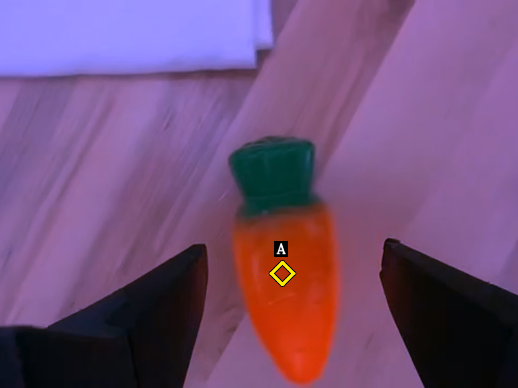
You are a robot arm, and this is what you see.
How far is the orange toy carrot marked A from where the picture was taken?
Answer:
128 mm
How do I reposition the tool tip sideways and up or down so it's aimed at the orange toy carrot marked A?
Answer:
left by 2 mm, down by 15 mm
